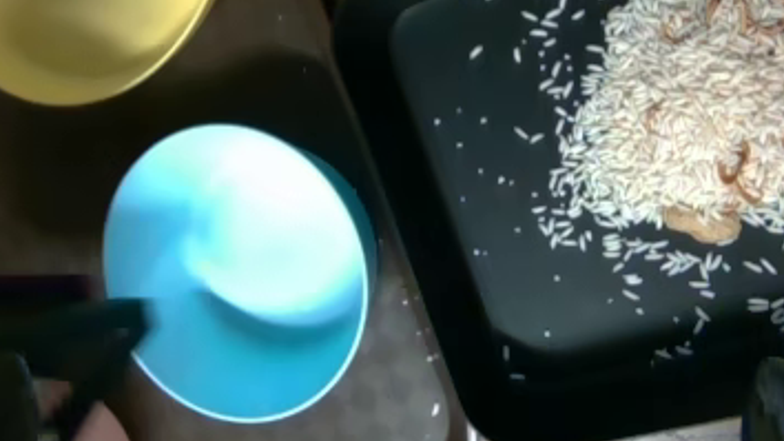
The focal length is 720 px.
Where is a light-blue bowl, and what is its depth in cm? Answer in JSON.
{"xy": [238, 240], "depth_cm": 33.3}
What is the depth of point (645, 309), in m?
0.28
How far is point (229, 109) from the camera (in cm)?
33.0
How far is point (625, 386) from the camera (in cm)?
28.1
